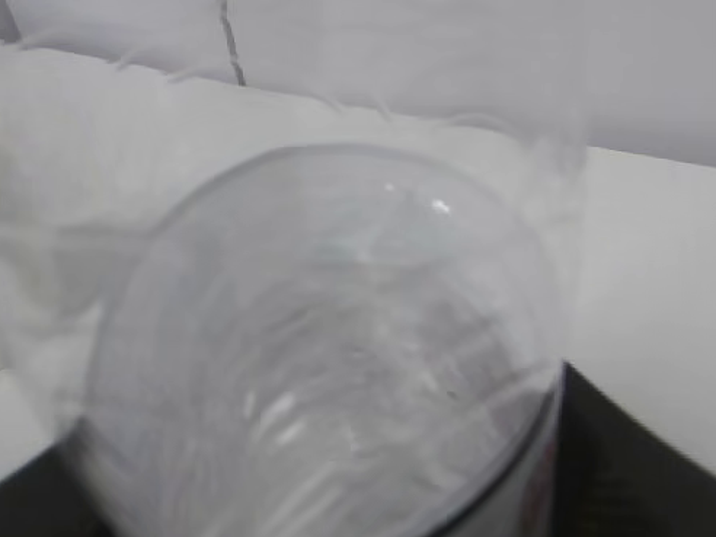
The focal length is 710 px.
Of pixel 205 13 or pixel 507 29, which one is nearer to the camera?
pixel 507 29

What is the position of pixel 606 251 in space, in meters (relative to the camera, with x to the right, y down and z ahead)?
(0.097, -0.007, 0.281)

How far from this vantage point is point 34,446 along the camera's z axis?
0.253m

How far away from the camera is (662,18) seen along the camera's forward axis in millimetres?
304

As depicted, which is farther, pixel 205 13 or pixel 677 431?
pixel 205 13

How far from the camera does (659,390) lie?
22.3 cm

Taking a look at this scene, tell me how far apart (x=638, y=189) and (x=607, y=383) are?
11.5 cm

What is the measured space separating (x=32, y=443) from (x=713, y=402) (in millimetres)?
223

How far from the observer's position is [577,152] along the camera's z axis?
0.348 metres

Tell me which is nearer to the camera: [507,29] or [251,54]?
[507,29]

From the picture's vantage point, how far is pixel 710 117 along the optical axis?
1.045 feet

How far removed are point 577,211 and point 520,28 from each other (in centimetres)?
10.4

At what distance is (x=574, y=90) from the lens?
1.151ft

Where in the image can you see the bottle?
[326, 368]

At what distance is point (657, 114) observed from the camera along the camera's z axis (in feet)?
1.092

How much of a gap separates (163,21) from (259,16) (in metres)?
0.106

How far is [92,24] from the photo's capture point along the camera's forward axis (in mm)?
580

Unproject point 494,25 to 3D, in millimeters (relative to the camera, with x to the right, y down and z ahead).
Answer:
(69, -123, 357)
